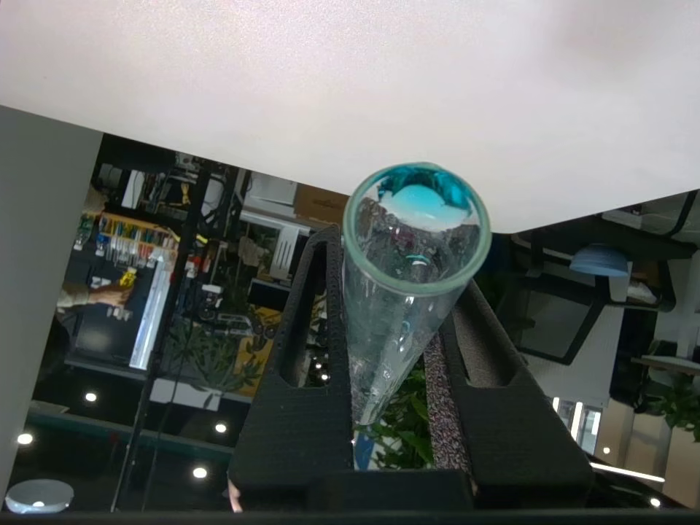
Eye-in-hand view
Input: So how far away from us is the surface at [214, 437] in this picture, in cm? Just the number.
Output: 333.9
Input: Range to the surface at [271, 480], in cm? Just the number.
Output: 6.8
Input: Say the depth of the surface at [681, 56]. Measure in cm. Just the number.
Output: 15.6
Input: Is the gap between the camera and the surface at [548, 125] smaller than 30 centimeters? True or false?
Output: true
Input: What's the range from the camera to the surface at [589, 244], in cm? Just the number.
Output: 188.8
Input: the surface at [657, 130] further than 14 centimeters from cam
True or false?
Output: true
